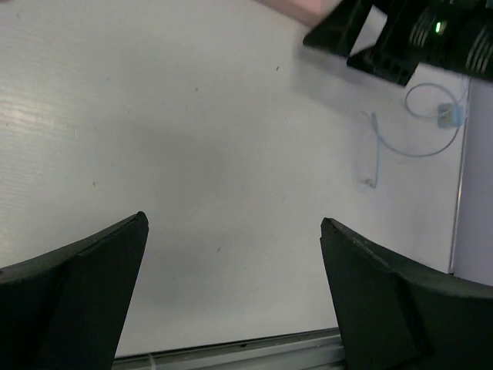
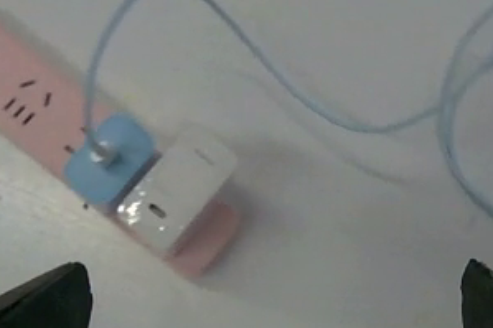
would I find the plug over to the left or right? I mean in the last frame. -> left
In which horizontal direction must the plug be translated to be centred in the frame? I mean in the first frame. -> left
